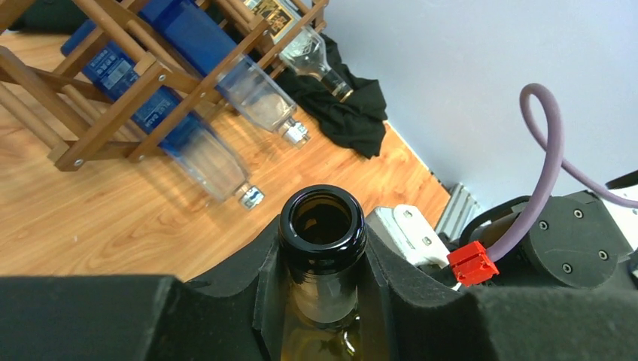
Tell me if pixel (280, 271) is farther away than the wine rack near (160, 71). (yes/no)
no

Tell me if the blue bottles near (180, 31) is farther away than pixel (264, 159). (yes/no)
no

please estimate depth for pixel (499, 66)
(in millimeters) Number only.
710

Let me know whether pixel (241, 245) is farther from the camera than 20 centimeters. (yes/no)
yes

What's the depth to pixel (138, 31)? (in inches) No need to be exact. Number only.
14

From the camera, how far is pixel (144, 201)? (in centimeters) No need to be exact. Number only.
44

